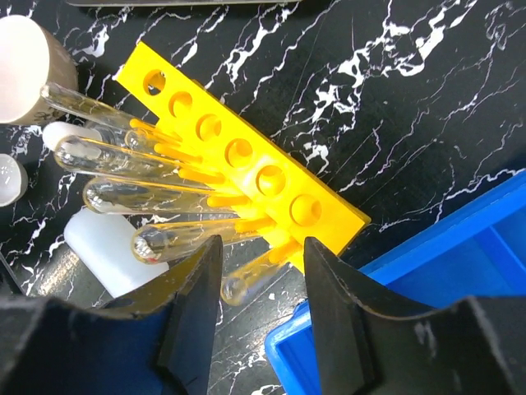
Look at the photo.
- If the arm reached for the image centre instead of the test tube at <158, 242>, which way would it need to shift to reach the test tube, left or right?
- left
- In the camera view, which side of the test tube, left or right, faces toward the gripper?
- right
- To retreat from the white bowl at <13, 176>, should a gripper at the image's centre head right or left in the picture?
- right
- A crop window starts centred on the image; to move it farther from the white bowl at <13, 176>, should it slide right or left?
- right
